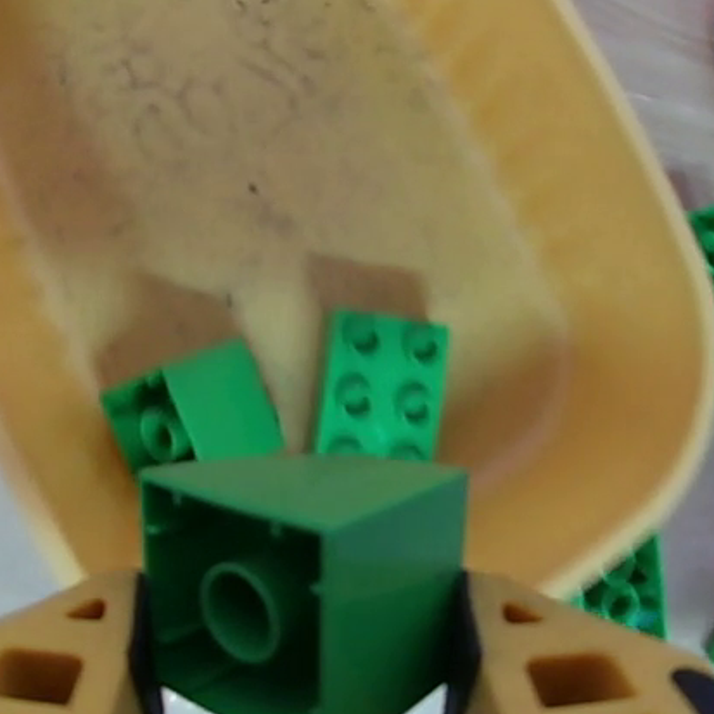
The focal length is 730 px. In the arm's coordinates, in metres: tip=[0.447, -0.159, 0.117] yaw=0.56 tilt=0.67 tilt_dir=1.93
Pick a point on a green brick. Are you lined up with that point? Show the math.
Green brick: at (296, 561)
Spot straight below the gripper: (316, 610)
Error right in the picture ≈ -0.005 m
Error up in the picture ≈ 0.011 m
Picture right, in the arm's axes = (cos(yaw), sin(yaw)) = (cos(0.56), sin(0.56)) = (0.847, 0.531)
Picture up, in the arm's axes = (-sin(yaw), cos(yaw)) = (-0.531, 0.847)
Move = error right · picture right + error up · picture up = -0.005 · (0.847, 0.531) + 0.011 · (-0.531, 0.847) = (-0.010, 0.007) m
Goal = tip + move = (0.447, -0.159) + (-0.010, 0.007) = (0.437, -0.152) m
Distance to move = √((-0.010)² + 0.007²) = 0.012 m
Lined up (within 0.02 m)? 0.012 < 0.02, so yes
